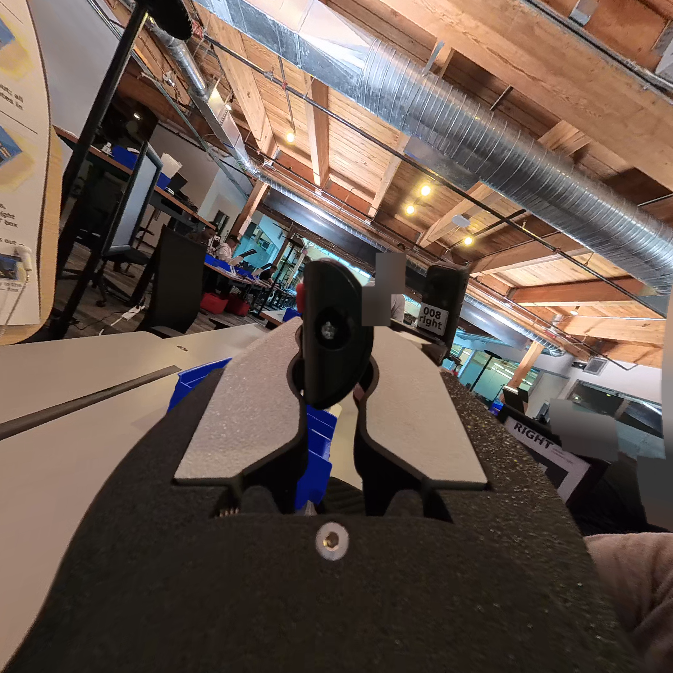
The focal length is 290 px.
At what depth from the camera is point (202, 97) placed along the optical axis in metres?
3.95

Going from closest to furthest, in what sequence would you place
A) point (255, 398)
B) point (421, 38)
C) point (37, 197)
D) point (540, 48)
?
1. point (255, 398)
2. point (37, 197)
3. point (540, 48)
4. point (421, 38)

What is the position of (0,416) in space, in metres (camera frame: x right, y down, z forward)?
(-0.401, 0.097, 0.343)

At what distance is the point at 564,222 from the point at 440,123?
1338mm

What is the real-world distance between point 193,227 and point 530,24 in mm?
2833

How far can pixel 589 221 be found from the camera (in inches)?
91.46

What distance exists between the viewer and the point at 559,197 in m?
2.29

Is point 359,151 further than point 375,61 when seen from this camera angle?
Yes

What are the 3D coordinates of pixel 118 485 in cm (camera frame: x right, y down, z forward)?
(-4.6, 3.1, 6.0)

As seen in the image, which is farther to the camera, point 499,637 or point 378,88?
point 378,88

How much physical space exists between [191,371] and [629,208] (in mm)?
3242

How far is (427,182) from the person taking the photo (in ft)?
14.87

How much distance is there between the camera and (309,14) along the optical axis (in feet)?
6.81

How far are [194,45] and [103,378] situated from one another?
5718 millimetres

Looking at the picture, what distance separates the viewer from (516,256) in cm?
472.5

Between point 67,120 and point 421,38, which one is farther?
point 67,120

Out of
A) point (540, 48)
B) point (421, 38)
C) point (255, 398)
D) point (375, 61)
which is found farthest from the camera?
point (421, 38)

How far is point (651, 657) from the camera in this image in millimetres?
283

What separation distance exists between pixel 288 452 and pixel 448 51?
3135mm

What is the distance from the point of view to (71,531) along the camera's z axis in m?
0.27

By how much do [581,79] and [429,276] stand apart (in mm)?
2478

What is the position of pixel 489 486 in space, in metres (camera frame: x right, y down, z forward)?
(0.033, 0.032, 0.062)

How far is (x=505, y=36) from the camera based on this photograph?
5.714 ft
